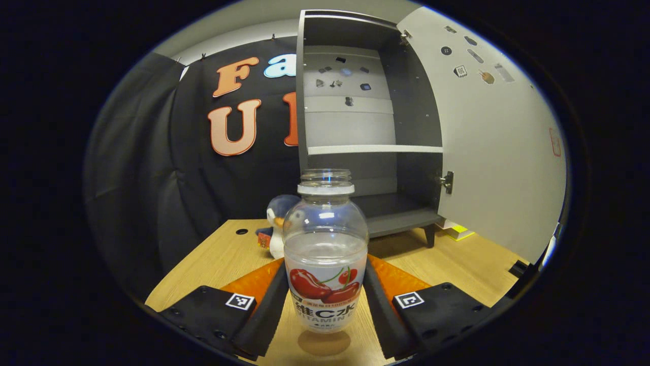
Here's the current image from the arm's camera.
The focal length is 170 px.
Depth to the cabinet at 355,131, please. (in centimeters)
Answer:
Maybe 61.6 cm.
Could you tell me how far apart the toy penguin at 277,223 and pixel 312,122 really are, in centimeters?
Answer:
Roughly 44.8 cm.
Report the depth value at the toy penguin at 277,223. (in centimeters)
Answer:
It's roughly 38.7 cm from the lens.
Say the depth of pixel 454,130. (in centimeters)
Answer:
Around 28.9 cm.
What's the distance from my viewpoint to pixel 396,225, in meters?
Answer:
It's 0.361 m away.
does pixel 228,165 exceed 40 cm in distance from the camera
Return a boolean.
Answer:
true
